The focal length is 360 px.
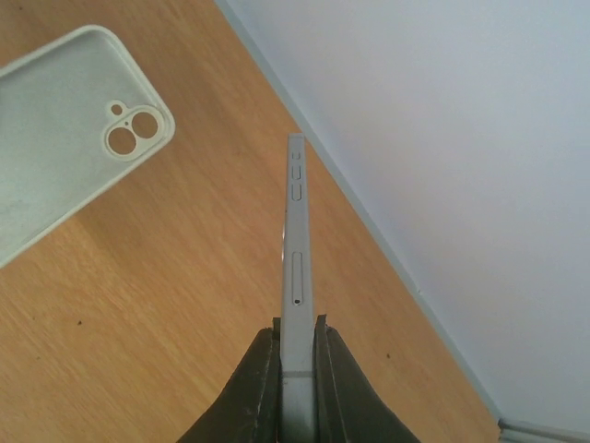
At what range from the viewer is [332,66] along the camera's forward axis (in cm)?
45.8

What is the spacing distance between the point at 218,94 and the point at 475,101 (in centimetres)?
29.5

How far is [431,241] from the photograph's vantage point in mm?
515

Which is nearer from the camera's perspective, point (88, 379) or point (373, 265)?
point (88, 379)

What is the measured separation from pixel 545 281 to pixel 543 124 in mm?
205

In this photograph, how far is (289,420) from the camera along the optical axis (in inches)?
2.85

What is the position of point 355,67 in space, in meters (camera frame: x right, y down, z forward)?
(0.077, -0.184, 0.440)

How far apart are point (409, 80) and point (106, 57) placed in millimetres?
313

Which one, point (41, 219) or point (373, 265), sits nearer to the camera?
point (41, 219)

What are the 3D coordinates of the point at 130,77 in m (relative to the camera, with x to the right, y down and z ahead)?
(-0.107, -0.093, 0.237)

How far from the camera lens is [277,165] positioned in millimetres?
475

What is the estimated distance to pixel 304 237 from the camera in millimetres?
116

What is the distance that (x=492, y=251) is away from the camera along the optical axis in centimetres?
46.5

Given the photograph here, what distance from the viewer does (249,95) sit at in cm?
47.9

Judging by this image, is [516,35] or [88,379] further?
[516,35]

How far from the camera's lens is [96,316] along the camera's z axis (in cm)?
31.8

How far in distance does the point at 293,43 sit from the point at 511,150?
29.5cm

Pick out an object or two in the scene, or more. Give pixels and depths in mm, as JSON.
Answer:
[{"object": "phone case", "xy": [64, 129], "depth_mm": 214}, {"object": "slim pale-silver phone", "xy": [297, 249], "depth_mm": 112}]
